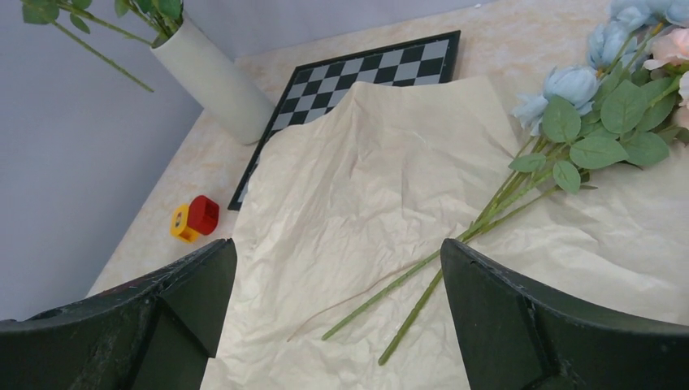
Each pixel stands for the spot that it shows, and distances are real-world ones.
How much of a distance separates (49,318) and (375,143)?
0.400 metres

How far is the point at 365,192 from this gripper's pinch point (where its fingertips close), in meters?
0.274

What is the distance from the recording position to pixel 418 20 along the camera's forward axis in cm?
61.1

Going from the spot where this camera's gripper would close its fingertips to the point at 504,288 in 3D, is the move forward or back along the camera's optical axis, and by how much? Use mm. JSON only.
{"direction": "back", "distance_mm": 58}

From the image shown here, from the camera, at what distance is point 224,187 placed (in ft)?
2.068

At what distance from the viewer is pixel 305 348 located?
0.392 metres

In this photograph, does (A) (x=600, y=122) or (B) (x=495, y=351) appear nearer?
(B) (x=495, y=351)

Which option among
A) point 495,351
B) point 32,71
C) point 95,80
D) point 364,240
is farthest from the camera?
point 95,80

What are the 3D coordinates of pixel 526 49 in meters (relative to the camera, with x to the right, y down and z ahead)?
(0.243, -0.198, 0.465)

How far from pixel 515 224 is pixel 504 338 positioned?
11.23 inches

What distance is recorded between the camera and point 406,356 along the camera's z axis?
1.104 ft

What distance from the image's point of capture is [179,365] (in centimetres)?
9.8

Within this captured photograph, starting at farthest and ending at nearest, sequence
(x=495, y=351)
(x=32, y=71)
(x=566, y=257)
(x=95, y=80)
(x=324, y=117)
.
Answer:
(x=95, y=80) → (x=32, y=71) → (x=324, y=117) → (x=566, y=257) → (x=495, y=351)

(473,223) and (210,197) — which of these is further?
(210,197)

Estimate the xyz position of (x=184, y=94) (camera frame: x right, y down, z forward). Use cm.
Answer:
(-38.9, -25.0, 84.9)

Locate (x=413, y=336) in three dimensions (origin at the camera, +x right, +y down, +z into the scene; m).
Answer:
(0.068, 0.136, 0.342)

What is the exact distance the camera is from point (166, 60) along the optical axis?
0.515 m

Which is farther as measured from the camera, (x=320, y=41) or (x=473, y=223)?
(x=320, y=41)

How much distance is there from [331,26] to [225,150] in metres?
0.327

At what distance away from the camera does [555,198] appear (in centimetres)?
34.2

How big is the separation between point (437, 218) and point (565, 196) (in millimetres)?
125

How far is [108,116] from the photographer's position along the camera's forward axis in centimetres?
72.1

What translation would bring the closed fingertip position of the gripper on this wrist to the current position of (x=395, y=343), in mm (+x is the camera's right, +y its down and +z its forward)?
(54, 124, 197)

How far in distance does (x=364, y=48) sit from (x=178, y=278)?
630mm

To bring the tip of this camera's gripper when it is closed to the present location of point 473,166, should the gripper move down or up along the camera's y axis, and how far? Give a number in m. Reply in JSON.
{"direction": "up", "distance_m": 0.056}

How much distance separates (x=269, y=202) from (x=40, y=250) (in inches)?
19.24

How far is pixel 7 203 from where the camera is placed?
0.607m
